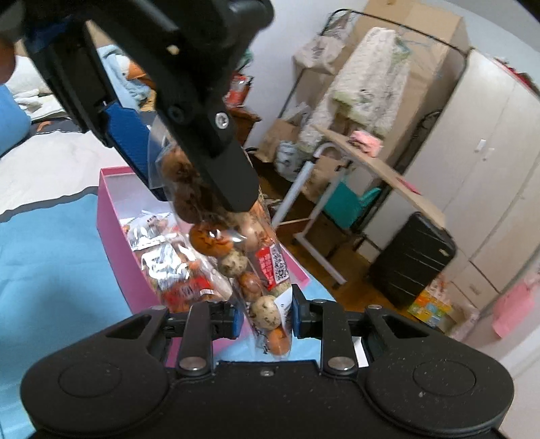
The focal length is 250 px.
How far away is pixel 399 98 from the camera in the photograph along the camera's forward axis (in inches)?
49.51

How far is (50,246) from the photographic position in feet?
0.977

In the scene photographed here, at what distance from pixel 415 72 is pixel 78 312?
190.9 cm

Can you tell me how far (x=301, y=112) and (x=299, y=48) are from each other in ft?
1.628

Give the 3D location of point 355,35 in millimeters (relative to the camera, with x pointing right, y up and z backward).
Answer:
(605, 1349, -1244)

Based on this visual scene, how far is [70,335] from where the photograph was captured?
0.752 ft

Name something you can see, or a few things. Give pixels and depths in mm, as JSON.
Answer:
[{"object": "black suitcase", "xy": [412, 257], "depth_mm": 1262}, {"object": "bag", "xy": [236, 260], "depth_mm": 124}, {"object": "folding table", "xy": [371, 162], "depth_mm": 838}]

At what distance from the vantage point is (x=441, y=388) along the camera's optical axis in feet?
0.129

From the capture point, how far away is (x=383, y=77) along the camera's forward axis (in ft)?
3.661

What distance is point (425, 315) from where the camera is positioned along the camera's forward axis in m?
1.353

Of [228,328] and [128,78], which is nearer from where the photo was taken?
[228,328]

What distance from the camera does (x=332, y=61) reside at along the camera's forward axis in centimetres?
133.2

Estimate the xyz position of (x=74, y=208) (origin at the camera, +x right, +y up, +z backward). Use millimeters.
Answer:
(-369, 49, -378)

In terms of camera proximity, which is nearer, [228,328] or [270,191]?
[228,328]

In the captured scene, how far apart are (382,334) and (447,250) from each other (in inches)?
55.38

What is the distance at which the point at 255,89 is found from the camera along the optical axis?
149.1cm

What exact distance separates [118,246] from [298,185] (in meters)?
0.788

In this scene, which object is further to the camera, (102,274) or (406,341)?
(102,274)
